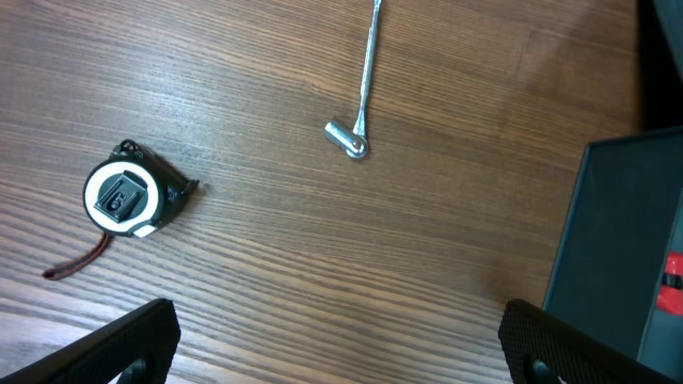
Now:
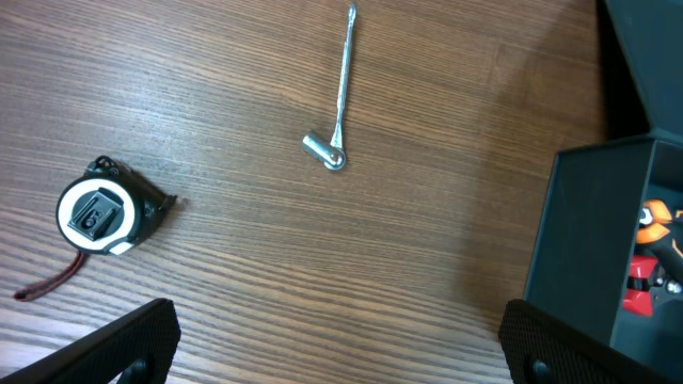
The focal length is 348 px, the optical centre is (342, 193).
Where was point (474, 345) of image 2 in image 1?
[494, 339]
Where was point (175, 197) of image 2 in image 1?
[197, 182]
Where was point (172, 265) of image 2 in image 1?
[193, 249]
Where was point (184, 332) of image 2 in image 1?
[203, 316]
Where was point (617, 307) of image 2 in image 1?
[650, 306]
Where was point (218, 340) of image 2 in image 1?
[236, 325]
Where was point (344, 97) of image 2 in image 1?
[367, 84]
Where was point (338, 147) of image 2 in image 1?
[361, 135]
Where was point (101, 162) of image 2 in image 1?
[126, 146]
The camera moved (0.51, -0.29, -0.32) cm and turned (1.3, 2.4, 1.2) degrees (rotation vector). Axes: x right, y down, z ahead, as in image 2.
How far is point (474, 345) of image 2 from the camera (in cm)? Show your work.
In image 1: (494, 339)
Lens distortion: small
Corrected for the turn = (494, 339) rotated by (-1.3, -2.4, -1.2) degrees = (481, 343)
Shift in x = 481 − 474 = 7 px, too small to triangulate
Estimated depth ≈ 28.8 cm
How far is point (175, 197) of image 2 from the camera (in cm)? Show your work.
In image 1: (197, 182)
Lens distortion: small
Corrected for the turn = (197, 182) rotated by (-1.3, -2.4, -1.2) degrees = (180, 193)
Shift in x = 180 − 175 = 5 px, too small to triangulate
Estimated depth ≈ 25.6 cm
